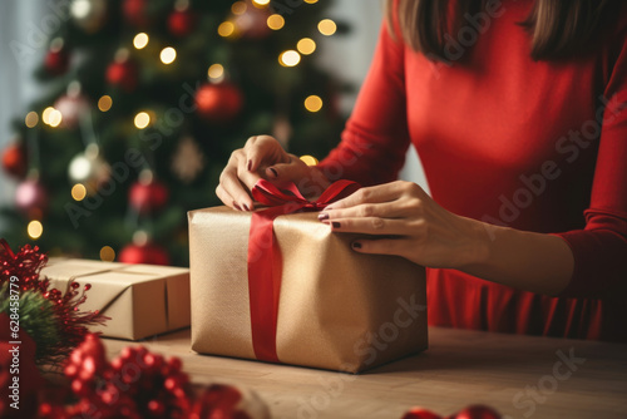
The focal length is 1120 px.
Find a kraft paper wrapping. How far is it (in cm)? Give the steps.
Location: (311, 295)
Opposite edges: (191, 267), (424, 323)
Apparent span = √((424 - 191)² + (323 - 267)²) = 240 px
Physical span ≈ 21.3 cm
Distance from the camera = focal length × physical span / apparent span = 1120 × 21.3 / 240 = 99.4 cm
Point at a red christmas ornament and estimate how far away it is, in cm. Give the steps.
Location: (144, 255)
Opposite edges: (119, 254), (168, 255)
Apparent span = √((168 - 119)² + (255 - 254)²) = 49 px
Physical span ≈ 9.5 cm
Distance from the camera = focal length × physical span / apparent span = 1120 × 9.5 / 49 = 217.1 cm
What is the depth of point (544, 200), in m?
1.22
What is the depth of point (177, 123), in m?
2.15
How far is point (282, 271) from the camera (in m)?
1.00
